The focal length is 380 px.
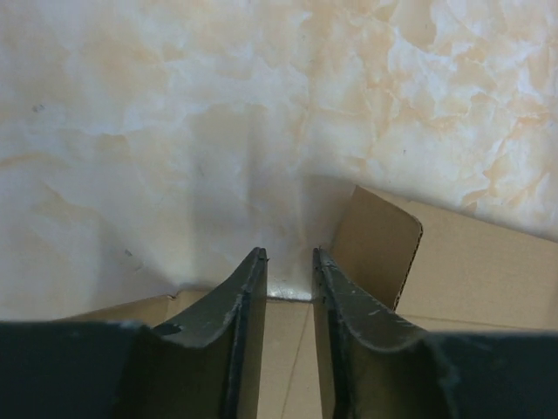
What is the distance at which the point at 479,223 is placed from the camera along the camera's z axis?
205 mm

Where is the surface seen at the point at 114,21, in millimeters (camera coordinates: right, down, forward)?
(-58, -67, 134)

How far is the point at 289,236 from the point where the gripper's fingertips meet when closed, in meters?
0.022

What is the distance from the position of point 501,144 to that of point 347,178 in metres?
0.108

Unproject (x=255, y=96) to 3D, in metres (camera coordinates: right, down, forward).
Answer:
(-0.009, -0.047, 0.157)

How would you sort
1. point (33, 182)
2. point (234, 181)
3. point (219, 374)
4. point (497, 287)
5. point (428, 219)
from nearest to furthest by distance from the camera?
point (219, 374) → point (33, 182) → point (234, 181) → point (428, 219) → point (497, 287)

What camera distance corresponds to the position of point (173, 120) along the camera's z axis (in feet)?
0.477

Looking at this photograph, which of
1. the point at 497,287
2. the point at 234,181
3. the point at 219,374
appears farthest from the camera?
the point at 497,287

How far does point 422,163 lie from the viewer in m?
0.195

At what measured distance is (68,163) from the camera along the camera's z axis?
134mm

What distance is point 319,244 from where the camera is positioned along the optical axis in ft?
0.580

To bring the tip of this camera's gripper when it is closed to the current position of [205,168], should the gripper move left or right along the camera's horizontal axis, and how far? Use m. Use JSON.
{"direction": "left", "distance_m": 0.033}

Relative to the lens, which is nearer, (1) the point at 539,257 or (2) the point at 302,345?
(2) the point at 302,345

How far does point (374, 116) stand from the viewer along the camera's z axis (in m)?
0.180

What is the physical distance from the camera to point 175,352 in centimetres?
4.3

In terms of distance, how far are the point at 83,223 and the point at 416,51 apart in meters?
0.169

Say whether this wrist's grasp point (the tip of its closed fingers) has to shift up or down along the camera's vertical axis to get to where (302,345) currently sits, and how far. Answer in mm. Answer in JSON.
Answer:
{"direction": "down", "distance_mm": 44}

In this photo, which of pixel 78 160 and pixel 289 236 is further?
pixel 289 236

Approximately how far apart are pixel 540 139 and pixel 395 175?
4.55 inches

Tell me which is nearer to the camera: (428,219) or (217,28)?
(217,28)

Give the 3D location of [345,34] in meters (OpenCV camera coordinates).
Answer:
(0.030, -0.079, 0.169)

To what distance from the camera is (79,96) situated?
0.434 ft

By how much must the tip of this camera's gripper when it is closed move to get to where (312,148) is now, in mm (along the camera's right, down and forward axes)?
(11, -47, 20)

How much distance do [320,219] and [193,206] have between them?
0.193 feet

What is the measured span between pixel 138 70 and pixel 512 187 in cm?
21.6

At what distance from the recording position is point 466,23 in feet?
0.642

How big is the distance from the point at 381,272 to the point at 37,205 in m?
0.127
